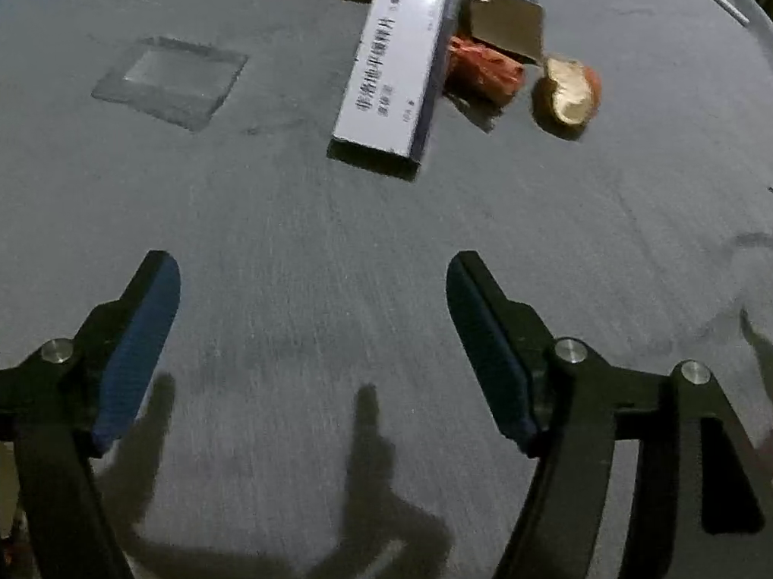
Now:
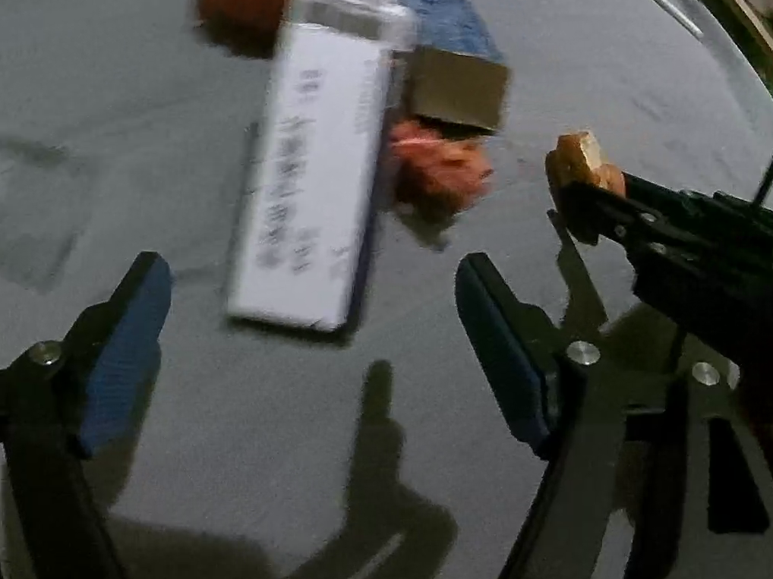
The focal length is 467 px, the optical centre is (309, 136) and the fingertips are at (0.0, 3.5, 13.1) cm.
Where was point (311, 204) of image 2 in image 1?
[392, 71]
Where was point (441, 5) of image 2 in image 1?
out of view
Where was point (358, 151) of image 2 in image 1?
[425, 42]
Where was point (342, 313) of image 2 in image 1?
[410, 146]
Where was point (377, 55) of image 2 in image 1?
out of view
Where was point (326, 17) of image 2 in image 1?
out of view
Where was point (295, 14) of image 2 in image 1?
out of view
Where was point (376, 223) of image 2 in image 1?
[436, 89]
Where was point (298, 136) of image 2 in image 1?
[384, 29]
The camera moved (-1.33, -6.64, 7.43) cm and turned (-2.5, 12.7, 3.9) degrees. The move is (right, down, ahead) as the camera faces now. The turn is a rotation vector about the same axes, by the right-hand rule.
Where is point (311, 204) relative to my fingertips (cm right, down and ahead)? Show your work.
In image 1: (392, 71)
Lens distortion: small
Without the rotation = (392, 71) rotated by (2.5, -12.7, -3.9) degrees = (283, 49)
Disparity in y = 49 − 204 = -155 px
Pixels from centre = 49 − 136 = -87 px
Depth = (focal length × move down − pixels from centre × move ahead) ÷ disparity = (467 × (-6.64) − (-87) × 7.43) ÷ (-155) = (-3100.88 − (-646.41)) ÷ (-155) = -2454.47 ÷ (-155) = 15.8 cm
Right of the camera = (x − centre x) × depth ÷ focal length = (311 − 309) × 15.8 ÷ 467 = 0.1 cm
Down from the camera = (y − centre y) × depth ÷ focal length = (204 − 136) × 15.8 ÷ 467 = 2.3 cm
Offset = (right, down, depth) − fingertips = (0.1, 2.3, 15.8) − (0.0, 3.5, 13.1) = (0.1, -1.2, 2.7) cm
Between the fingers? no
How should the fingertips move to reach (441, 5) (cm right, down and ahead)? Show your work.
In image 1: out of view, so can't triangulate
Depth ≈ 20.8 cm
Right of the camera ≈ 6.2 cm
Down from the camera ≈ -6.2 cm
Offset = (right, down, depth) − fingertips = (6.2, -6.2, 20.8) − (0.0, 3.5, 13.1) = (6.2, -9.7, 7.7) cm
Between the fingers? no
